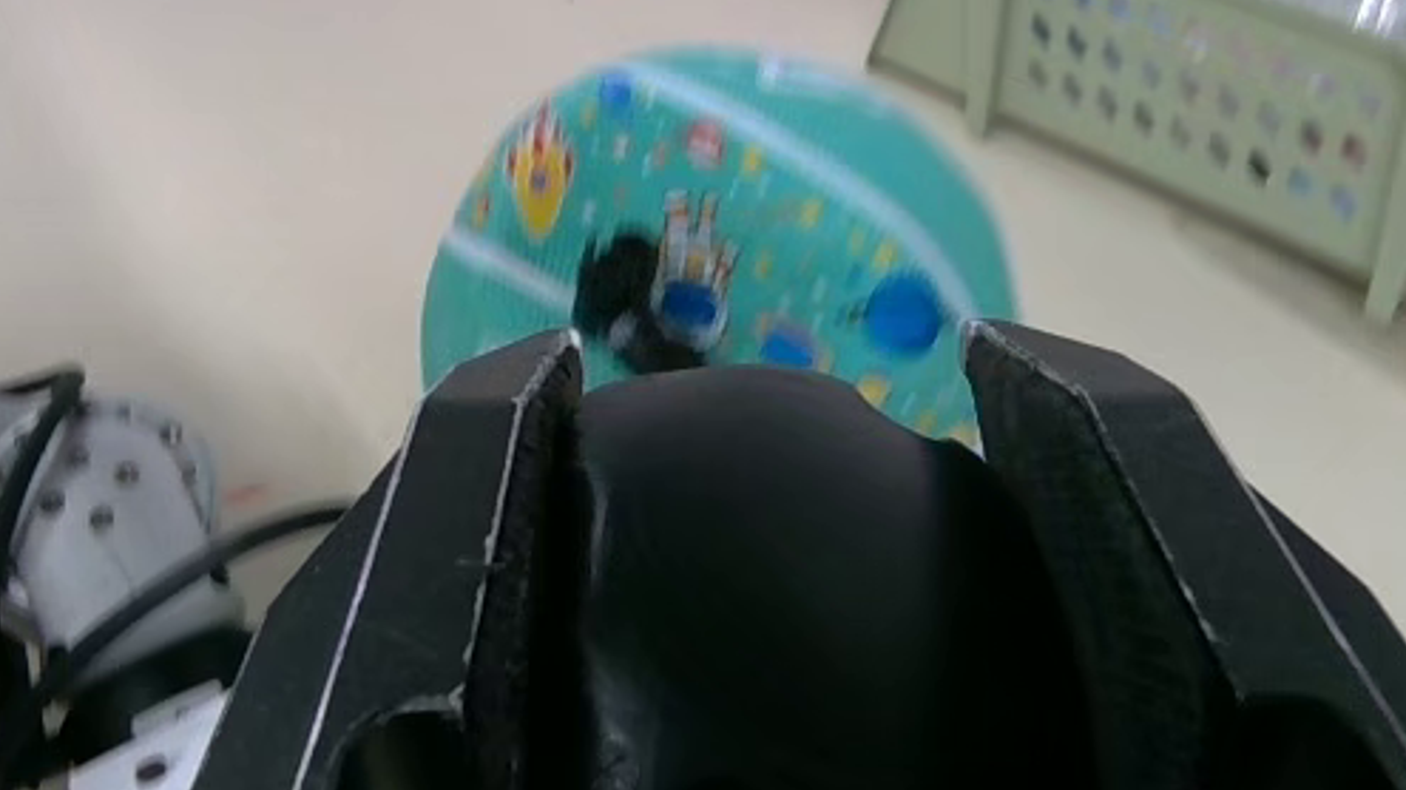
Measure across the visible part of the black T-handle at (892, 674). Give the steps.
Real span ≈ 3.3 cm
Edge pixels: (552, 674), (1077, 674)
Span in the image = 1077 − 552 = 525 px
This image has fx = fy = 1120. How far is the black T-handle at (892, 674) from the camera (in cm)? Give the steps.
Depth = focal length × real span ÷ span in the image = 1120 × 3.3 ÷ 525 = 7.0 cm
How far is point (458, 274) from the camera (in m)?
0.33
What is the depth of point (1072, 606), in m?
0.07
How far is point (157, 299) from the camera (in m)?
0.44
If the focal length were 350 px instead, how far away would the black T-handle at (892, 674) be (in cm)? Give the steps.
Depth = focal length × real span ÷ span in the image = 350 × 3.3 ÷ 525 = 2.2 cm
